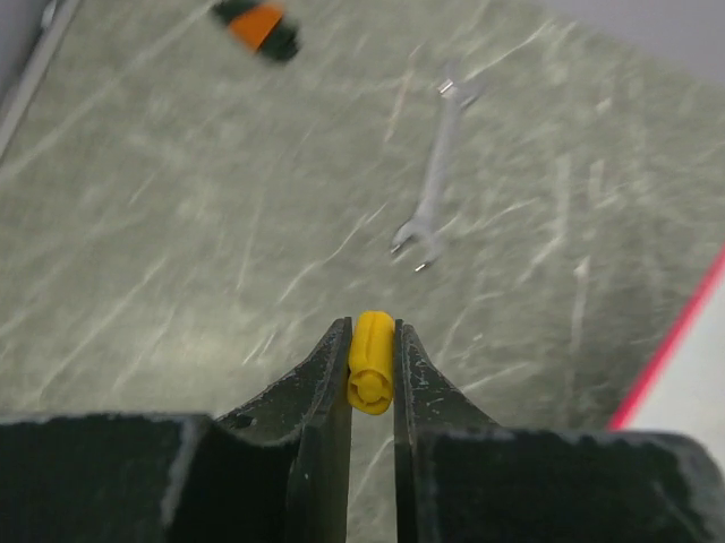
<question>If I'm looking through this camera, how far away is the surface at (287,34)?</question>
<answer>About 0.452 metres</answer>
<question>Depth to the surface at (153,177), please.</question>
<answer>About 0.406 metres</answer>
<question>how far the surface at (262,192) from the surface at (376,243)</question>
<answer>About 0.107 metres</answer>
